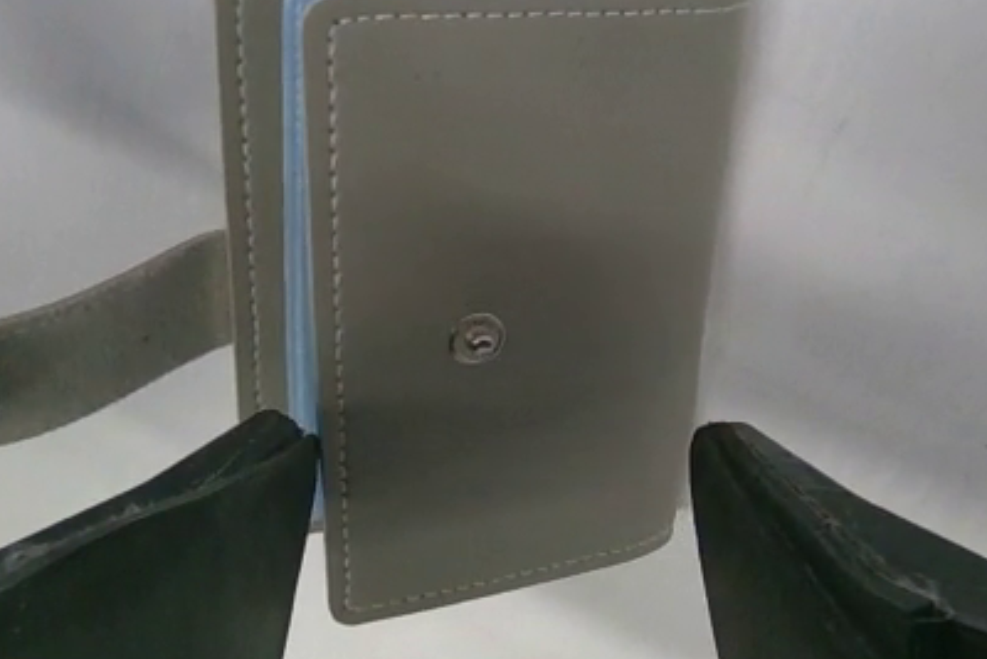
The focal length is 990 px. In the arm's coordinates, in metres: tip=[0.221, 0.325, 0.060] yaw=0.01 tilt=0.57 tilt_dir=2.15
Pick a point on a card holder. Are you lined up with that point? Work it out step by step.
Card holder: at (484, 208)
Spot straight below the gripper: (535, 402)
Gap right in the picture: about -0.007 m
Gap up in the picture: about 0.034 m
Picture right, in the arm's axes = (cos(yaw), sin(yaw)) = (cos(0.01), sin(0.01)) = (1.000, 0.010)
Picture up, in the arm's axes = (-sin(yaw), cos(yaw)) = (-0.010, 1.000)
Move = gap right * picture right + gap up * picture up = -0.007 * (1.000, 0.010) + 0.034 * (-0.010, 1.000) = (-0.007, 0.034) m
Target = tip + move = (0.221, 0.325) + (-0.007, 0.034) = (0.214, 0.359) m
Distance to move = sqrt((-0.007)^2 + 0.034^2) = 0.035 m
Lined up (within 0.02 m)? 0.035 >= 0.02, so no
